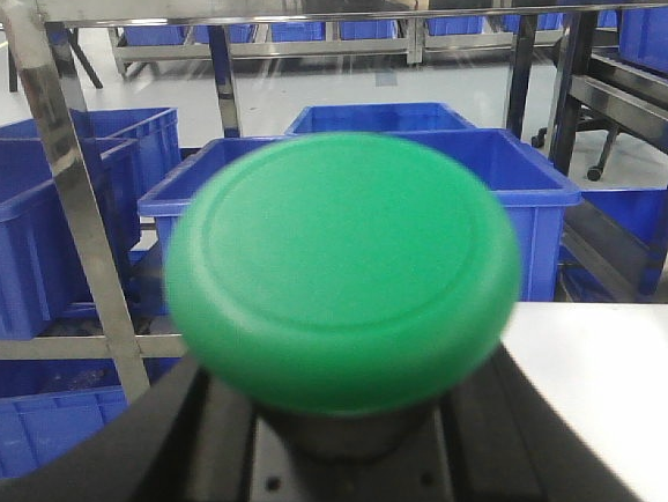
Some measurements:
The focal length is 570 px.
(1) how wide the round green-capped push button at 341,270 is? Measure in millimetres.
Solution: Approximately 49 mm.
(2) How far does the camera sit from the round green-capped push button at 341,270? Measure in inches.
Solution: Roughly 2.9 in.
